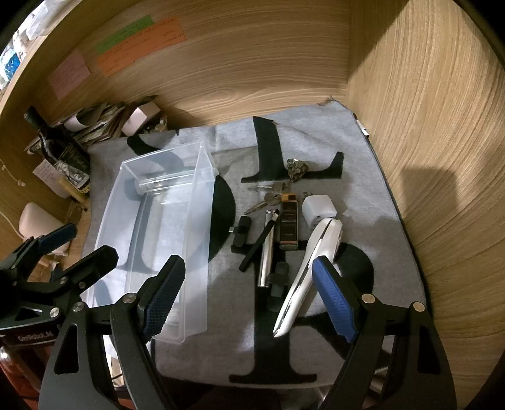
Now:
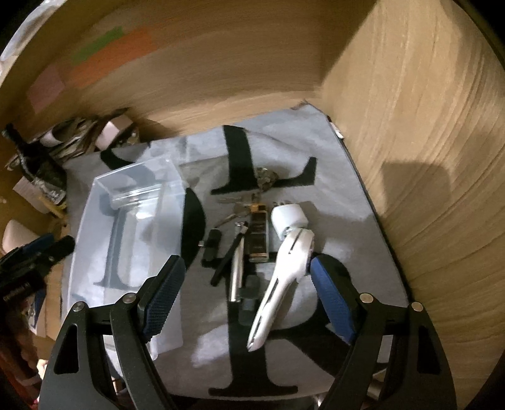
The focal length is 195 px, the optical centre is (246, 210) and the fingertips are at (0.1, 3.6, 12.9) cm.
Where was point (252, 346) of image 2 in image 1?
[278, 332]
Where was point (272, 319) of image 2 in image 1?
[299, 306]
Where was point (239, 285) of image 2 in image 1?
[268, 271]
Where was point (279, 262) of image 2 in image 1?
[309, 250]
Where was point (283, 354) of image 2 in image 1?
[307, 341]
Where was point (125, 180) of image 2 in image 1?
[151, 166]
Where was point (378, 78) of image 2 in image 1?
[404, 80]
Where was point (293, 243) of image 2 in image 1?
[322, 232]
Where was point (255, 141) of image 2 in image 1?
[285, 133]
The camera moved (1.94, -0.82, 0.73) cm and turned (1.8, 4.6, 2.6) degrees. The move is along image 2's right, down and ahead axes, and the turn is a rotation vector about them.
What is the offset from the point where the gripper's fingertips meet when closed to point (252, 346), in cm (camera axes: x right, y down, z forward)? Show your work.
Match in image 1: (278, 332)
Lens distortion: too large to triangulate
Depth by eye ~ 16.6 cm
Right of the camera ~ 0.6 cm
Down from the camera ~ 14.0 cm
Offset = (right, down, depth) - fingertips = (0.6, 14.0, 16.6) - (0.1, 3.6, 12.9) = (0.5, 10.4, 3.7) cm
Between the fingers? no
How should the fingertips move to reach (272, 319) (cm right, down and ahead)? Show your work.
Match in image 1: (299, 306)
Lens distortion: too large to triangulate
Depth by eye ~ 17.6 cm
Right of the camera ~ 2.7 cm
Down from the camera ~ 11.1 cm
Offset = (right, down, depth) - fingertips = (2.7, 11.1, 17.6) - (0.1, 3.6, 12.9) = (2.6, 7.5, 4.7) cm
Between the fingers? no
